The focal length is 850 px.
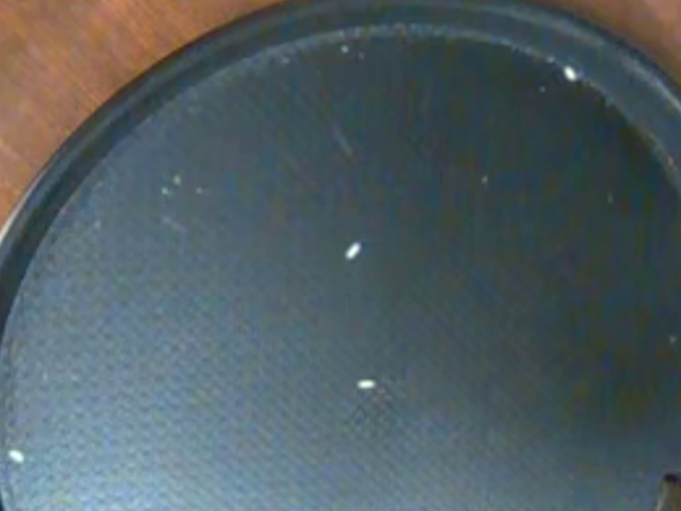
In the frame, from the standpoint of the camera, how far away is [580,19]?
0.344 m

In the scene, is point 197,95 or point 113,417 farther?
point 113,417

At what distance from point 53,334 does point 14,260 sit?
1.41 inches

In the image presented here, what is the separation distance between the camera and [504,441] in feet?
1.322

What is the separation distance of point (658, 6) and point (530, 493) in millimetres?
226

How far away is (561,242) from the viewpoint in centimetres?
38.3

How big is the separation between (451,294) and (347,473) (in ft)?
0.300

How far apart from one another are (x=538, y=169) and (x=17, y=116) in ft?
0.701

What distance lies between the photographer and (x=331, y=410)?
37.2 cm

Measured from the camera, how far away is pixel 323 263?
353mm

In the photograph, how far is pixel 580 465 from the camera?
0.420m

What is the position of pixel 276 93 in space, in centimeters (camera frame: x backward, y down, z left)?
(-32.7, -6.3, 2.5)

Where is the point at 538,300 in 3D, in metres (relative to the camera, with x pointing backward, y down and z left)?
(-0.388, 0.019, -0.085)

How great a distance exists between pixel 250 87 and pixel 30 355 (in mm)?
136

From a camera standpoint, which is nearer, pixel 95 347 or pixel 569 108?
pixel 95 347

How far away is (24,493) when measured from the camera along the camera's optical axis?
341 millimetres

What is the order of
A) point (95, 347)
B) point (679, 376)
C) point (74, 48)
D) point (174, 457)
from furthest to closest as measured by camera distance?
1. point (679, 376)
2. point (174, 457)
3. point (95, 347)
4. point (74, 48)

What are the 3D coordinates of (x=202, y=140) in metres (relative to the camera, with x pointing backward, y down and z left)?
(-0.323, -0.044, 0.053)

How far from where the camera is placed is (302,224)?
1.133ft

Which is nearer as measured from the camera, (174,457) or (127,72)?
(127,72)

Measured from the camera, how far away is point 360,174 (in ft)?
1.139

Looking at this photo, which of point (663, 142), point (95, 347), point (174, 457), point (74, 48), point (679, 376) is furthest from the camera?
point (679, 376)

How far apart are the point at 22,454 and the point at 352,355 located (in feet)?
0.469
